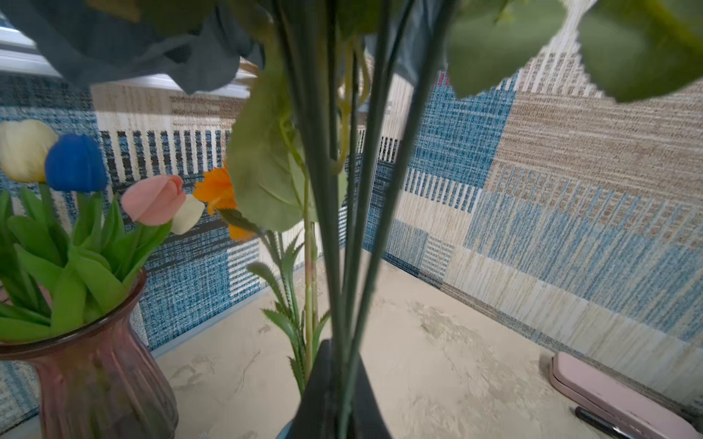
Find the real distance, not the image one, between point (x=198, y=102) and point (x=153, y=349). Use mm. 383
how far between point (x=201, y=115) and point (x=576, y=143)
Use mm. 640
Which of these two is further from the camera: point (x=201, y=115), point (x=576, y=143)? point (x=576, y=143)
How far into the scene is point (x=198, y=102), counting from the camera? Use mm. 350
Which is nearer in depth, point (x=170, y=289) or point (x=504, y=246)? point (x=170, y=289)
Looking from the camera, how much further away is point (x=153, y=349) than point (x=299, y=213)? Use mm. 283
